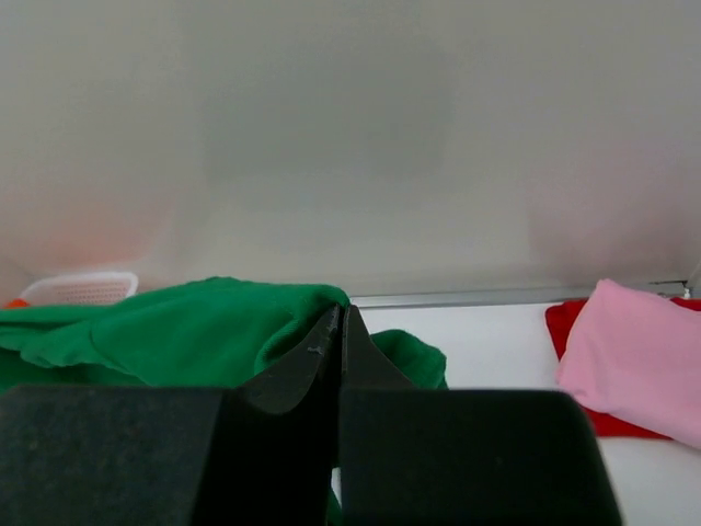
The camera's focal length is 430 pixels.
Input: Looking at this photo, what's the depth of the surface at (199, 82) (millimeters)? Digits only.
Output: 477
Input: How far are the surface at (399, 272) and the surface at (199, 82) from each other (millimeters)? Digits only.
Output: 410
Input: Hey, which is nearer the camera, the surface at (563, 173) or the surface at (426, 38)?
Output: surface at (426, 38)
Input: Please tell me the depth of the folded pink t-shirt @ (641, 363) as seen from the camera. Use millimeters. Digits only.
Output: 546
